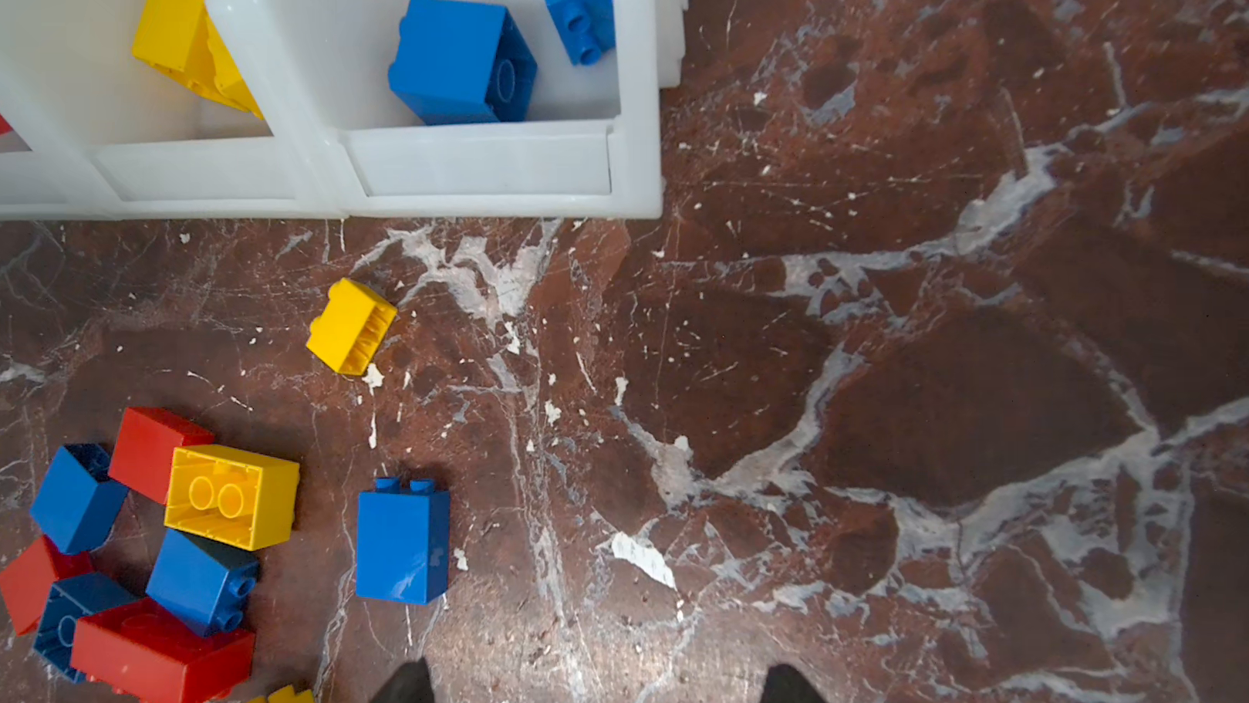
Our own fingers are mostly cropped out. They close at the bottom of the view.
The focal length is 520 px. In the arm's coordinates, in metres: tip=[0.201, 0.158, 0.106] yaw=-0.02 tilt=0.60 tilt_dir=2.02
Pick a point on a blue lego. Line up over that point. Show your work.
Blue lego: pixel (462, 75)
Spot straight below the gripper: (665, 552)
Error right in the image ≈ -0.062 m
Error up in the image ≈ 0.155 m
Image right, in the arm's axes = (cos(yaw), sin(yaw)) = (cos(-0.02), sin(-0.02)) = (1.000, -0.020)
Image up, in the arm's axes = (-sin(yaw), cos(yaw)) = (0.020, 1.000)
Move = error right × image right + error up × image up = -0.062 × (1.000, -0.020) + 0.155 × (0.020, 1.000) = (-0.059, 0.156) m
Target = tip + move = (0.201, 0.158) + (-0.059, 0.156) = (0.142, 0.314) m
Distance to move = √((-0.059)² + 0.156²) = 0.167 m
Lined up to begin with (within 0.02 m)? 0.167 ≥ 0.02, so no
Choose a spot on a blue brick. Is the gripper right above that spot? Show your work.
Blue brick: pixel (204, 573)
Spot straight below the gripper: (665, 552)
Error right in the image ≈ -0.198 m
Error up in the image ≈ -0.018 m
Image right, in the arm's axes = (cos(yaw), sin(yaw)) = (cos(-0.02), sin(-0.02)) = (1.000, -0.020)
Image up, in the arm's axes = (-sin(yaw), cos(yaw)) = (0.020, 1.000)
Move = error right × image right + error up × image up = -0.198 × (1.000, -0.020) + (-0.018) × (0.020, 1.000) = (-0.198, -0.014) m
Target = tip + move = (0.201, 0.158) + (-0.198, -0.014) = (0.003, 0.144) m
Distance to move = √((-0.198)² + (-0.014)²) = 0.198 m
Lined up (within 0.02 m)? 0.198 ≥ 0.02, so no
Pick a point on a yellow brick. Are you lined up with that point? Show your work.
Yellow brick: pixel (349, 329)
Spot straight below the gripper: (665, 552)
Error right in the image ≈ -0.125 m
Error up in the image ≈ 0.079 m
Image right, in the arm's axes = (cos(yaw), sin(yaw)) = (cos(-0.02), sin(-0.02)) = (1.000, -0.020)
Image up, in the arm's axes = (-sin(yaw), cos(yaw)) = (0.020, 1.000)
Move = error right × image right + error up × image up = -0.125 × (1.000, -0.020) + 0.079 × (0.020, 1.000) = (-0.123, 0.082) m
Target = tip + move = (0.201, 0.158) + (-0.123, 0.082) = (0.078, 0.240) m
Distance to move = √((-0.123)² + 0.082²) = 0.148 m
Lined up (within 0.02 m)? 0.148 ≥ 0.02, so no
